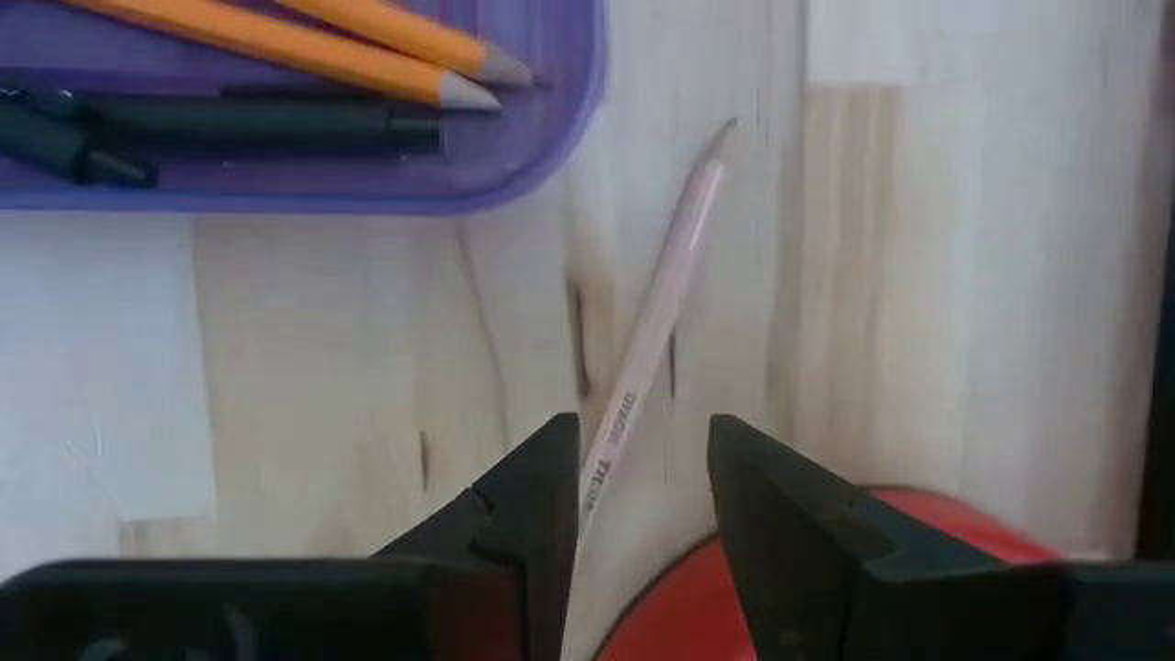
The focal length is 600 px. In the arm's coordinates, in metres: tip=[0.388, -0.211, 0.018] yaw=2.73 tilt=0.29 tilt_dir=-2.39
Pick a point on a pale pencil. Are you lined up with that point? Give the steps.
Pale pencil: at (652, 331)
Going straight down, the gripper lands at: (624, 404)
Error right in the picture: about 0.007 m
Error up in the picture: about 0.017 m
Picture right, in the arm's axes = (cos(yaw), sin(yaw)) = (cos(2.73), sin(2.73)) = (-0.916, 0.400)
Picture up, in the arm's axes = (-sin(yaw), cos(yaw)) = (-0.400, -0.916)
Move = error right * picture right + error up * picture up = 0.007 * (-0.916, 0.400) + 0.017 * (-0.400, -0.916) = (-0.013, -0.013) m
New position = tip + move = (0.388, -0.211) + (-0.013, -0.013) = (0.375, -0.224) m
Length of the move = sqrt((-0.013)^2 + (-0.013)^2) = 0.018 m
Lined up (within 0.02 m)? 0.018 < 0.02, so yes
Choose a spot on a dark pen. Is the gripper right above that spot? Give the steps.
Dark pen: at (257, 125)
Going straight down, the gripper lands at: (624, 404)
Error right in the picture: about -0.073 m
Error up in the picture: about 0.057 m
Picture right, in the arm's axes = (cos(yaw), sin(yaw)) = (cos(2.73), sin(2.73)) = (-0.916, 0.400)
Picture up, in the arm's axes = (-sin(yaw), cos(yaw)) = (-0.400, -0.916)
Move = error right * picture right + error up * picture up = -0.073 * (-0.916, 0.400) + 0.057 * (-0.400, -0.916) = (0.044, -0.081) m
New position = tip + move = (0.388, -0.211) + (0.044, -0.081) = (0.432, -0.292) m
Length of the move = sqrt(0.044^2 + (-0.081)^2) = 0.092 m
Lined up (within 0.02 m)? 0.092 >= 0.02, so no
